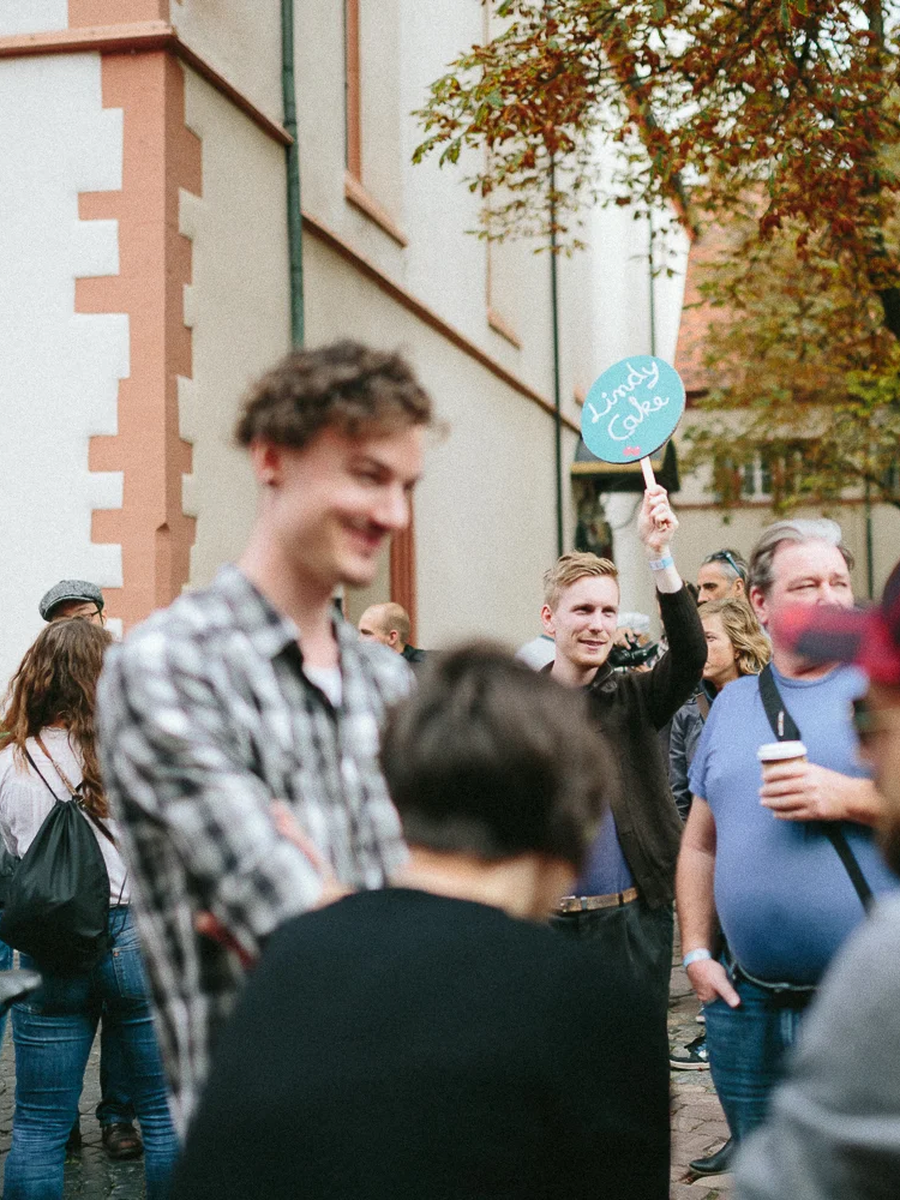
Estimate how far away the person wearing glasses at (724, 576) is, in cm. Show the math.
Edge pixels: (721, 549), (721, 598)
True span ≈ 25.8 cm
Apparent span = 598 - 549 = 49 px
Focal length ≈ 1500 px
Depth = focal length × true span / apparent span = 1500 × 25.8 / 49 = 789.8 cm
